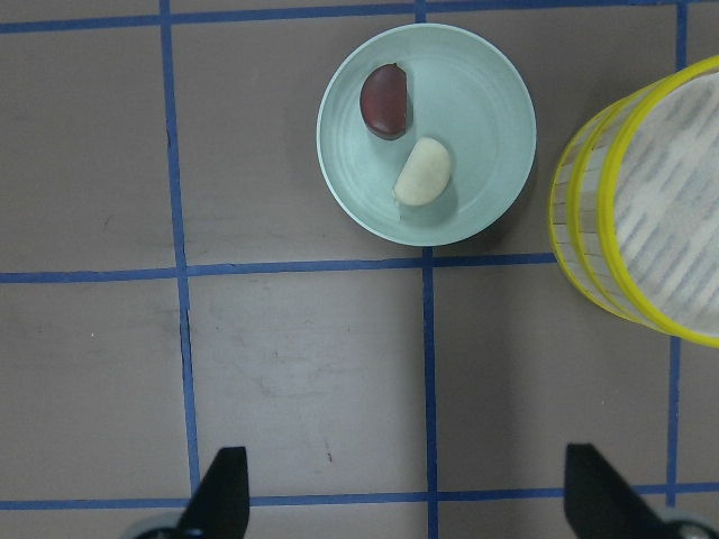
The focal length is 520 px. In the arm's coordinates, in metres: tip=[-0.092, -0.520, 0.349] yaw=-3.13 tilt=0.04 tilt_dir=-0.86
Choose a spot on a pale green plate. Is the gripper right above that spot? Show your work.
Pale green plate: at (470, 101)
Going straight down, the gripper lands at: (384, 301)
Gap right in the image: about 0.082 m
Gap up in the image: about 0.191 m
Image right, in the arm's axes = (cos(yaw), sin(yaw)) = (cos(-3.13), sin(-3.13)) = (-1.000, -0.012)
Image up, in the arm's axes = (-sin(yaw), cos(yaw)) = (0.012, -1.000)
Move = gap right * image right + gap up * image up = 0.082 * (-1.000, -0.012) + 0.191 * (0.012, -1.000) = (-0.080, -0.192) m
New position = tip + move = (-0.092, -0.520) + (-0.080, -0.192) = (-0.172, -0.712) m
Length of the move = sqrt((-0.080)^2 + (-0.192)^2) = 0.208 m
Lined up (within 0.02 m)? 0.208 >= 0.02, so no
